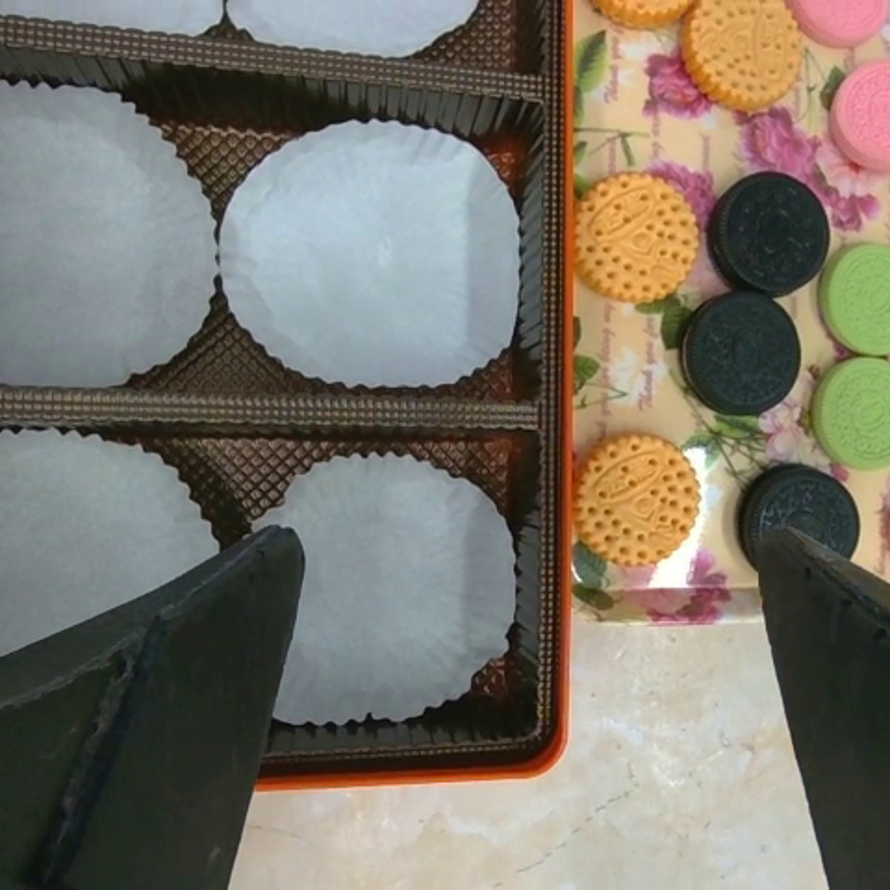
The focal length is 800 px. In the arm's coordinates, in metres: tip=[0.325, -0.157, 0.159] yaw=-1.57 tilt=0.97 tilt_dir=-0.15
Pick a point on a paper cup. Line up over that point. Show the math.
Paper cup: at (63, 217)
Where the gripper would land: (442, 533)
Offset right in the image ~ -0.127 m
Offset up in the image ~ 0.103 m
Image right, in the arm's axes = (cos(yaw), sin(yaw)) = (cos(-1.57), sin(-1.57)) = (0.001, -1.000)
Image up, in the arm's axes = (-sin(yaw), cos(yaw)) = (1.000, 0.001)
Move = offset right * image right + offset up * image up = -0.127 * (0.001, -1.000) + 0.103 * (1.000, 0.001) = (0.103, 0.127) m
Target = tip + move = (0.325, -0.157) + (0.103, 0.127) = (0.428, -0.030) m
Length of the move = sqrt(0.103**2 + 0.127**2) = 0.164 m
Lined up before the move (within 0.02 m)? 0.164 >= 0.02, so no
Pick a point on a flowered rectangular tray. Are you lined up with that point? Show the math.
Flowered rectangular tray: at (653, 128)
Where the gripper would land: (442, 533)
Offset right in the image ~ 0.078 m
Offset up in the image ~ 0.154 m
Image right, in the arm's axes = (cos(yaw), sin(yaw)) = (cos(-1.57), sin(-1.57)) = (0.001, -1.000)
Image up, in the arm's axes = (-sin(yaw), cos(yaw)) = (1.000, 0.001)
Move = offset right * image right + offset up * image up = 0.078 * (0.001, -1.000) + 0.154 * (1.000, 0.001) = (0.154, -0.078) m
Target = tip + move = (0.325, -0.157) + (0.154, -0.078) = (0.479, -0.235) m
Length of the move = sqrt(0.154**2 + (-0.078)**2) = 0.173 m
Lined up (within 0.02 m)? 0.173 >= 0.02, so no
